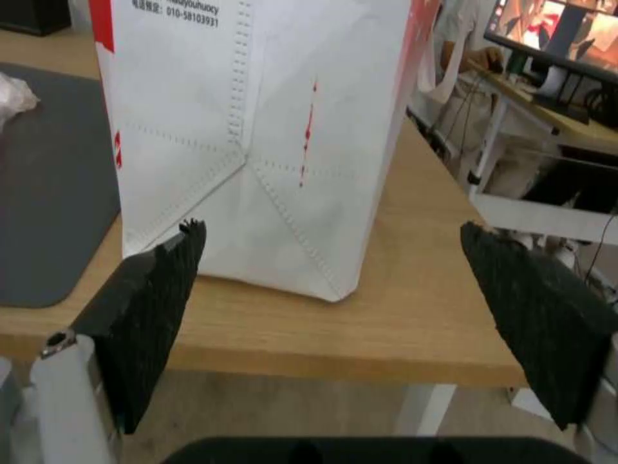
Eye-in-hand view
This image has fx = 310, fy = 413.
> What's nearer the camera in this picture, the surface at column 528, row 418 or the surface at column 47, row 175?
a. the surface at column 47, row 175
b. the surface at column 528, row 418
a. the surface at column 47, row 175
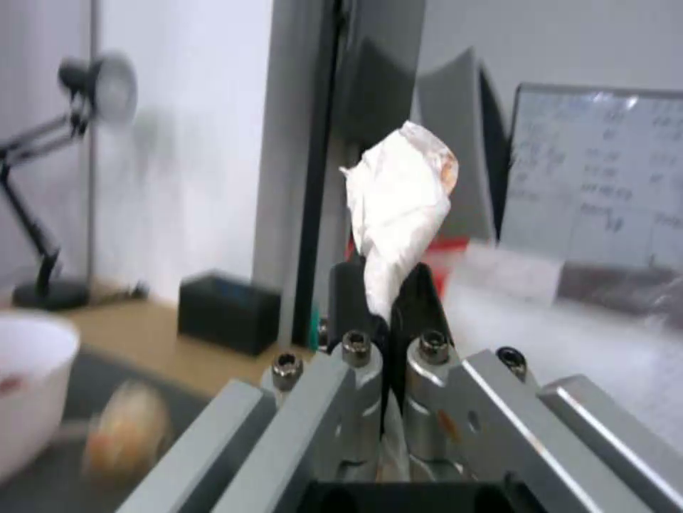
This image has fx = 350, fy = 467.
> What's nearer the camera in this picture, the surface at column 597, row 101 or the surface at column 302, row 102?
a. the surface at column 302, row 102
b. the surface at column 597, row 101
a. the surface at column 302, row 102
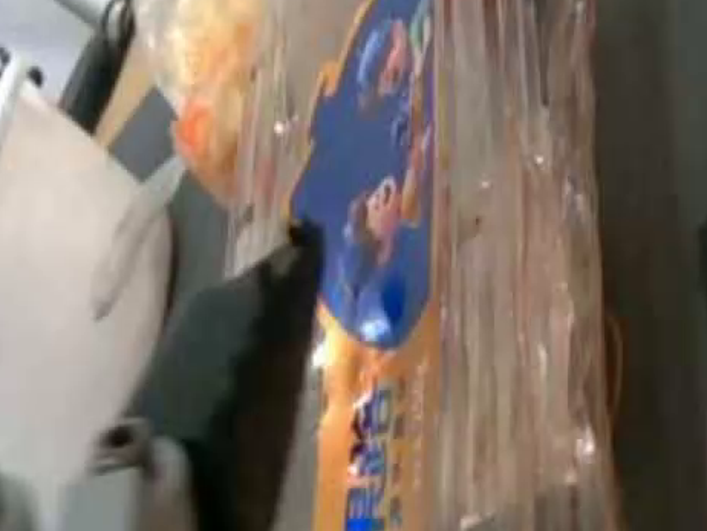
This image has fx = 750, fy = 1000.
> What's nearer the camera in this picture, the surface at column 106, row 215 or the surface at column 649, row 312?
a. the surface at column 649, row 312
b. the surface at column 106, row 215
a. the surface at column 649, row 312
